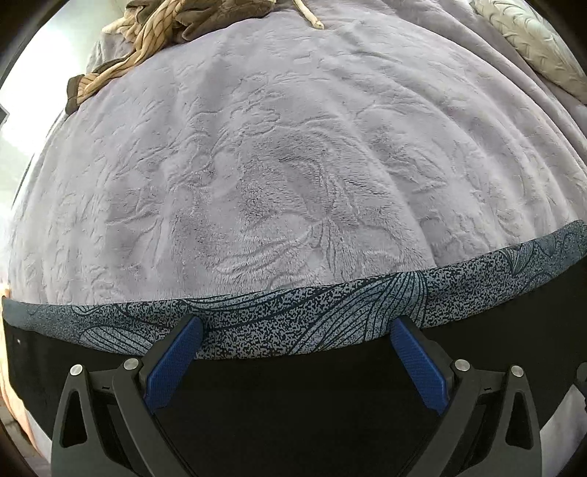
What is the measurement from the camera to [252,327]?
4.17 inches

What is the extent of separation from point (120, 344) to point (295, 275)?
0.420 ft

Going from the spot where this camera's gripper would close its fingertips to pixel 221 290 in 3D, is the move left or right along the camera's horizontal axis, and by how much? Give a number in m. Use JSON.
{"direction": "left", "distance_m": 0.041}

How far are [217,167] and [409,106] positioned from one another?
17.3 centimetres

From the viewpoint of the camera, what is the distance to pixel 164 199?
143 millimetres

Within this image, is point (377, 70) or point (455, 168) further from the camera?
point (377, 70)

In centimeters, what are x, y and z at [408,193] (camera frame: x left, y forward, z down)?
(-7.3, 12.8, -3.6)

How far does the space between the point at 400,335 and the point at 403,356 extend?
11mm

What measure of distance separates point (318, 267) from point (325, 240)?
0.02m

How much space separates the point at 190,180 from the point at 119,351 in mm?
133

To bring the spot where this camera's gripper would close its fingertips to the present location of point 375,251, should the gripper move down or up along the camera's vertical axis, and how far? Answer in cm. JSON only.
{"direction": "up", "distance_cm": 3.4}

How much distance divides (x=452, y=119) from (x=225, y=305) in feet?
0.78

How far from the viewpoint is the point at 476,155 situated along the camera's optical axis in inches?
5.17

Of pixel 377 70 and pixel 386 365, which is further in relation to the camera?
pixel 377 70

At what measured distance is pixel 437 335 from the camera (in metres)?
0.10

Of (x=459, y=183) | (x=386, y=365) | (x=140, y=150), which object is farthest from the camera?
(x=140, y=150)

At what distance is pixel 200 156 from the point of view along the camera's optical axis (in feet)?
0.49

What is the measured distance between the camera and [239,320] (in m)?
0.11

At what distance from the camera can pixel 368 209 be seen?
0.13m

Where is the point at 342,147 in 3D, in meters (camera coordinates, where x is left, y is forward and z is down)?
(-0.033, 0.143, -0.071)

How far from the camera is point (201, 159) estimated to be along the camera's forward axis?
14.9 cm

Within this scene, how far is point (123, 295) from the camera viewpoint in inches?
4.96

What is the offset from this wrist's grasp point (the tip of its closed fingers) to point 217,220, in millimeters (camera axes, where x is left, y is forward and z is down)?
(48, 4, -54)

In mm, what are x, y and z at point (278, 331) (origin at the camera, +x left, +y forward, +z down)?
(8, 106, 39)

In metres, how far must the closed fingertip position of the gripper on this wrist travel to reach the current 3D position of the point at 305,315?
0.03

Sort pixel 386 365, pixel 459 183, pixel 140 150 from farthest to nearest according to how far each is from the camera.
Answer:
pixel 140 150, pixel 459 183, pixel 386 365
